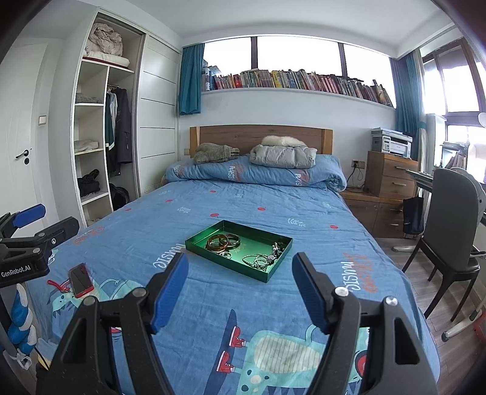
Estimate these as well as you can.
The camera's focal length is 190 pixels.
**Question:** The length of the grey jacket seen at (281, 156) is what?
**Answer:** Roughly 54.3 centimetres at its longest.

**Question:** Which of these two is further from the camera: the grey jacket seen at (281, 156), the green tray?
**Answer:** I'd go with the grey jacket.

